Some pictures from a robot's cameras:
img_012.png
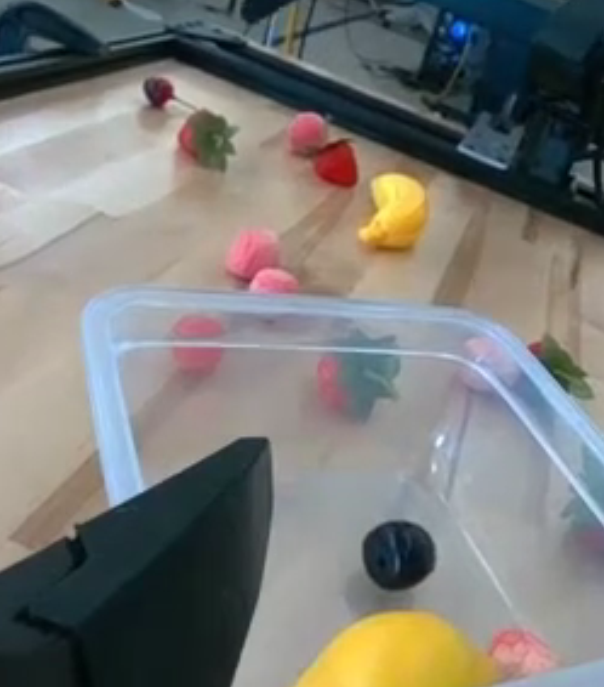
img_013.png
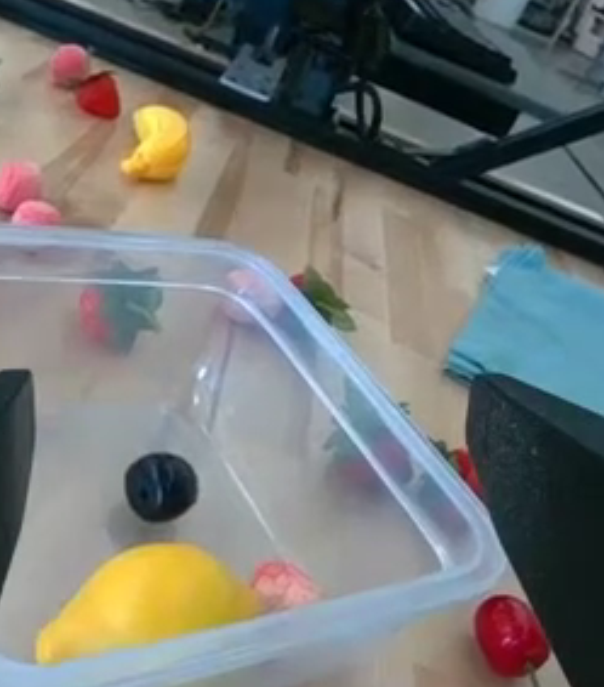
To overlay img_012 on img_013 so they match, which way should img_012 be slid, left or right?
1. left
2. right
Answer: 1. left
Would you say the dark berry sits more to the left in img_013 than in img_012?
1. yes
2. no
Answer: 1. yes
